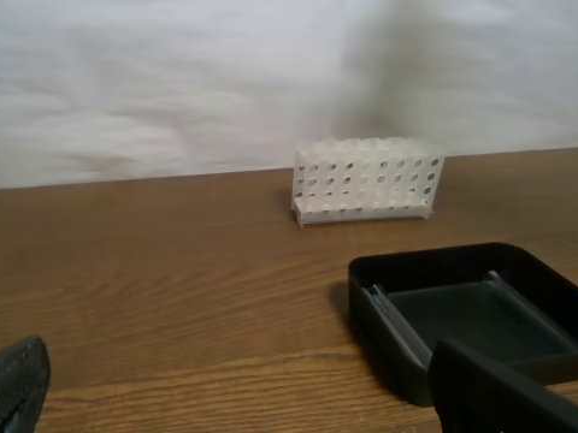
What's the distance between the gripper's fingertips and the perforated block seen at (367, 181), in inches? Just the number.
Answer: 16.9
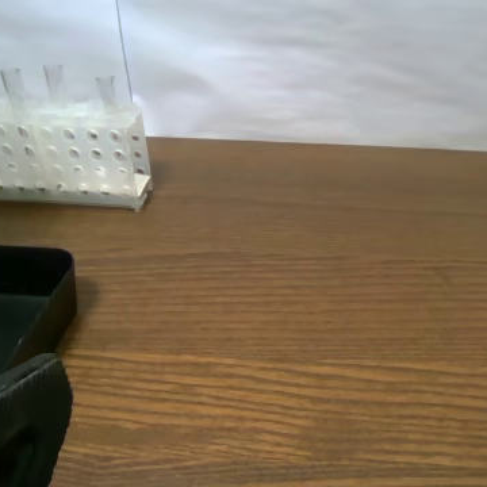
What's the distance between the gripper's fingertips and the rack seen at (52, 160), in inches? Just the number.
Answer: 16.5
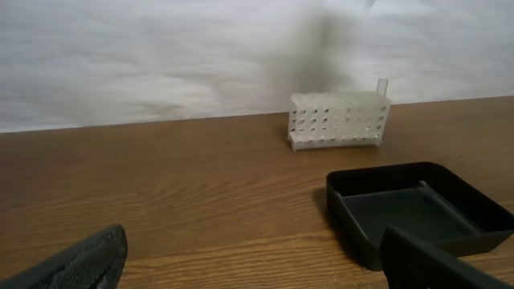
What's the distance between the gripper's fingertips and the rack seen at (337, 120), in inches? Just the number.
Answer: 16.8
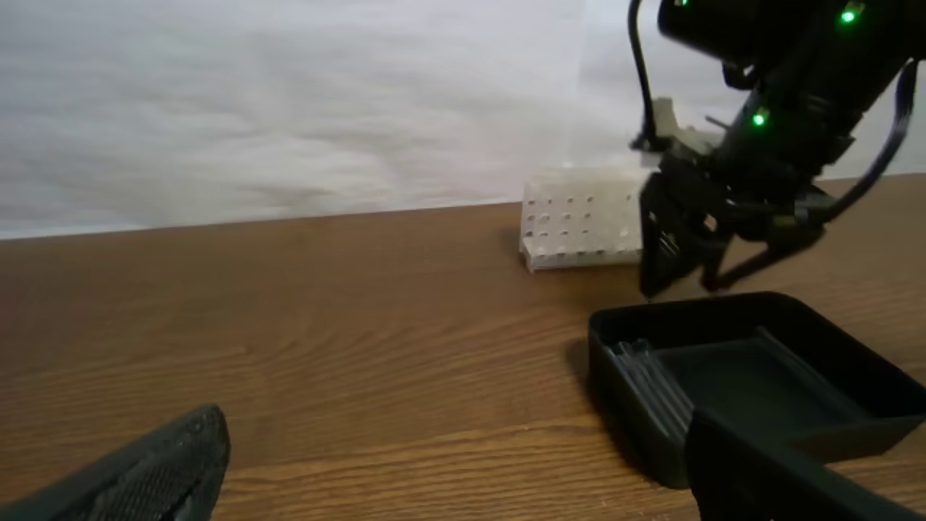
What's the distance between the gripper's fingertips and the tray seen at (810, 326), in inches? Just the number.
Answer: 15.0
